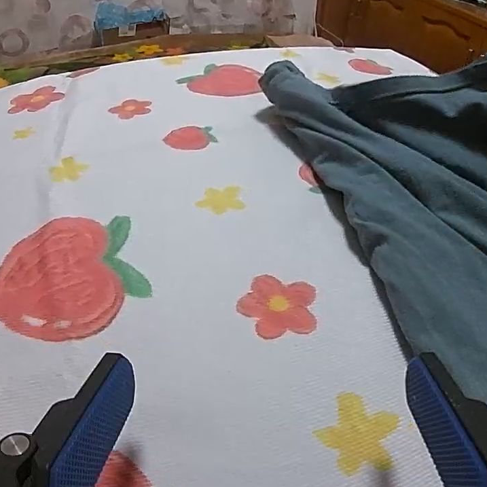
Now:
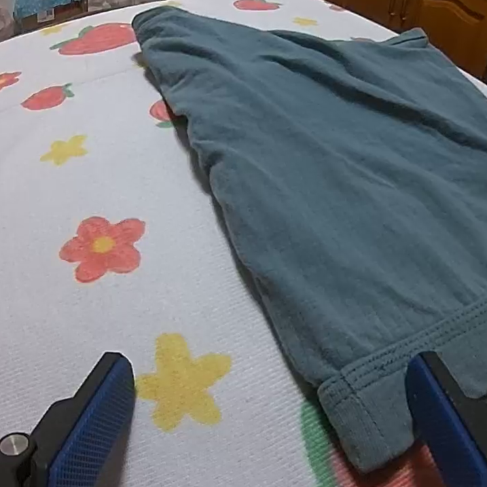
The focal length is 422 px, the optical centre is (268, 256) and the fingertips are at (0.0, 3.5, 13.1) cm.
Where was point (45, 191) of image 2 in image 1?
[209, 239]
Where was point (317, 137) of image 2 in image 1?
[454, 226]
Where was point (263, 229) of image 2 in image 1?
[425, 311]
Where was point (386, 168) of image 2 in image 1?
out of view
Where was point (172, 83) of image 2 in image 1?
[319, 152]
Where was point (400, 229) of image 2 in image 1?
out of view
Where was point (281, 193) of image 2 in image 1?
[436, 278]
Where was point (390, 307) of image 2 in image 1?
out of view
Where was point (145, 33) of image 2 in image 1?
[285, 88]
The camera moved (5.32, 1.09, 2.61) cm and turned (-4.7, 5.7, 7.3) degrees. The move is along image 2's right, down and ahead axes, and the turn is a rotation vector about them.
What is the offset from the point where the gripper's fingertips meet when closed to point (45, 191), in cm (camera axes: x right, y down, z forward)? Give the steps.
Match in image 1: (209, 239)
Lens distortion: too large to triangulate
Depth ≈ 17.6 cm
Right of the camera ≈ -10.4 cm
Down from the camera ≈ -3.1 cm
From the fingertips = (right, down, depth) - fingertips = (-10.4, -3.1, 17.6) - (0.0, 3.5, 13.1) = (-10.4, -6.6, 4.5) cm
Would closing now pinch that exact spot? no
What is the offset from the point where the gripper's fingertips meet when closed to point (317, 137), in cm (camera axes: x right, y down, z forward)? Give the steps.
Match in image 1: (454, 226)
Lens distortion: too large to triangulate
Depth ≈ 19.6 cm
Right of the camera ≈ 2.4 cm
Down from the camera ≈ -5.7 cm
From the fingertips = (right, down, depth) - fingertips = (2.4, -5.7, 19.6) - (0.0, 3.5, 13.1) = (2.4, -9.2, 6.5) cm
Would closing now pinch that exact spot? no
